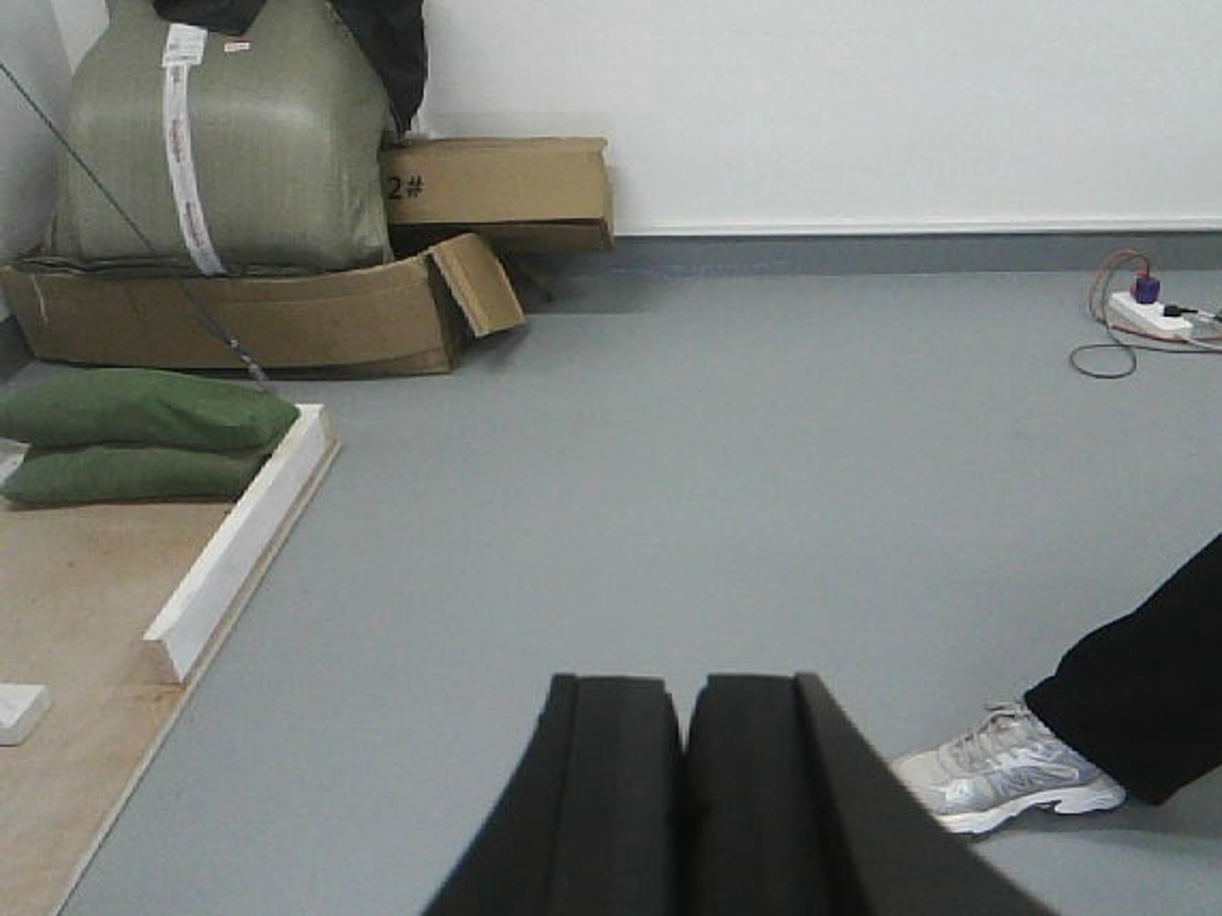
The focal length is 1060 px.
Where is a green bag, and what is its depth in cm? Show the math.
Position in the image: (88, 407)
Endpoints: (148, 444), (150, 372)
Apparent size = √((150 - 148)² + (444 - 372)²) = 72 px
True size ≈ 12.6 cm
Depth = focal length · true size / apparent size = 1060 · 12.6 / 72 = 185.5 cm
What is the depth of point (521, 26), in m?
2.36
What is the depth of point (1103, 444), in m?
1.94
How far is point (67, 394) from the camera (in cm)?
176.6
